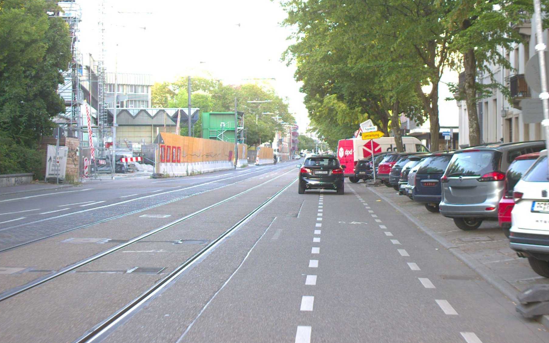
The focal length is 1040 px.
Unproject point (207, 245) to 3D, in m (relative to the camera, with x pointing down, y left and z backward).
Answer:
(1.15, 1.05, -16.37)

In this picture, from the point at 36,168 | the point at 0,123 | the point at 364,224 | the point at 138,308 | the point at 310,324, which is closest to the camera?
the point at 310,324

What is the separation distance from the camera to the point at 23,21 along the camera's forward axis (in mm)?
40029

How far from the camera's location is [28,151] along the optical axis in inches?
2092

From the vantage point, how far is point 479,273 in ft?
43.9

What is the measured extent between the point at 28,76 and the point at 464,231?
1127 inches

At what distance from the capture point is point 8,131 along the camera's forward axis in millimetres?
51319

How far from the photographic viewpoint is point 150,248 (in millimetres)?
15803

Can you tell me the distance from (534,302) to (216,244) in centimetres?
784

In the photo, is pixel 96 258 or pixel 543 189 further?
pixel 96 258

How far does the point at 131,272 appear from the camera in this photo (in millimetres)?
12588

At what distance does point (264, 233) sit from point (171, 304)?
28.7 feet

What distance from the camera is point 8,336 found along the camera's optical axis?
26.7ft

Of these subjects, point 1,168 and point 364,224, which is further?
point 1,168

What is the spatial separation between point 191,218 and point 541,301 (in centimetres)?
1381

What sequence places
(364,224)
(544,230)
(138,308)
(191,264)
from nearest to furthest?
(138,308), (544,230), (191,264), (364,224)

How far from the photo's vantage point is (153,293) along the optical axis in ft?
36.1

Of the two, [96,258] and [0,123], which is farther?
[0,123]

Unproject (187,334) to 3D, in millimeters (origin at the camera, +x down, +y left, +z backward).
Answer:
(1328, 710, -8503)

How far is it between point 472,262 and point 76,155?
44.2 m

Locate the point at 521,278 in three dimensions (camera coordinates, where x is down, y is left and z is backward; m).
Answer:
(1.27, -2.96, -12.42)

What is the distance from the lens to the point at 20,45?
4111cm

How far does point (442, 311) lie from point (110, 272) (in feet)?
14.7
